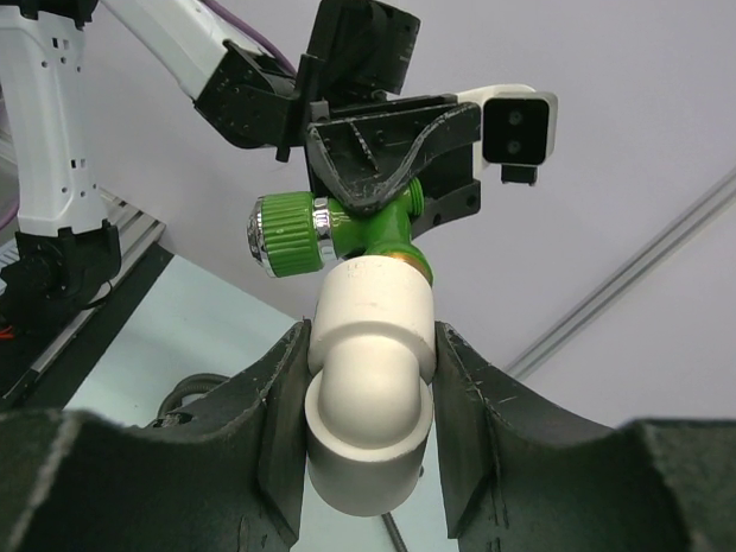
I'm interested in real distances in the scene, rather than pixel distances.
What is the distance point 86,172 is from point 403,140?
359 millimetres

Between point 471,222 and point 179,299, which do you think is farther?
point 471,222

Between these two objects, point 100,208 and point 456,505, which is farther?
point 100,208

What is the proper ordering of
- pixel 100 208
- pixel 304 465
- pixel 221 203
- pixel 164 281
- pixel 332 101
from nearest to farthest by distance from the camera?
pixel 304 465, pixel 332 101, pixel 100 208, pixel 164 281, pixel 221 203

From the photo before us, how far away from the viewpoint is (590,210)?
2.593 feet

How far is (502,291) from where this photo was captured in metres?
0.873

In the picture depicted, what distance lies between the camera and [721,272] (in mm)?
787

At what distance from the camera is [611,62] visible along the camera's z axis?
67.1cm

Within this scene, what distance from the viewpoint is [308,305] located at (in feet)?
2.915

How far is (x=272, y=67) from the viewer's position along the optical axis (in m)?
0.364

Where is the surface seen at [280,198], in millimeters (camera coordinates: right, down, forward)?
(-39, -34, 209)

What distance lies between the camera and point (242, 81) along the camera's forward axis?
0.335m

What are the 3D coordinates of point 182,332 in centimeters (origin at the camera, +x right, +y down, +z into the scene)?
(-26.2, 8.0, 65.8)

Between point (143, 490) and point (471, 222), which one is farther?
point (471, 222)

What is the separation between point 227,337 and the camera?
2.309 ft

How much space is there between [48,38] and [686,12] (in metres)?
0.775

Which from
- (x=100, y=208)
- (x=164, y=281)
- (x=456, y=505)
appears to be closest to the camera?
(x=456, y=505)

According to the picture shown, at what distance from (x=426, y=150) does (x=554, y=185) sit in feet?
1.976

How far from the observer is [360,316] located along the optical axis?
125 mm

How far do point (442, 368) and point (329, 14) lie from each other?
28.4 centimetres

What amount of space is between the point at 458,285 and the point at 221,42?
0.625 m

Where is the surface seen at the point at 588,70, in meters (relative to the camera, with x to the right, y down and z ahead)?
(0.327, -0.305, 0.678)

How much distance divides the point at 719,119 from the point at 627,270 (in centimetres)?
27.6
